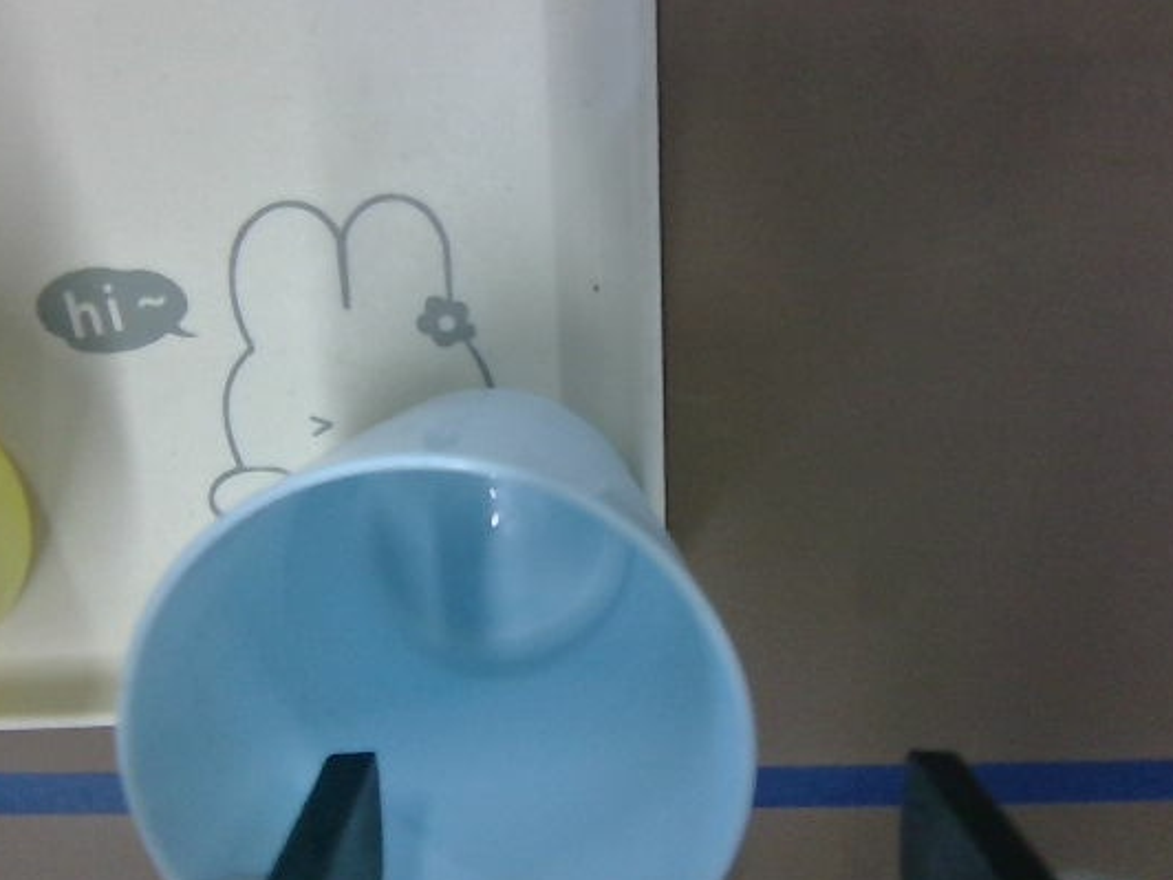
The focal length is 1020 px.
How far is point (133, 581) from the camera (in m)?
0.21
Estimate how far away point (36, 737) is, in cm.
21.5
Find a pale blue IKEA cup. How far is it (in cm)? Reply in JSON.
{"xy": [435, 706], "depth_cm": 18.2}
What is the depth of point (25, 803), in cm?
21.8
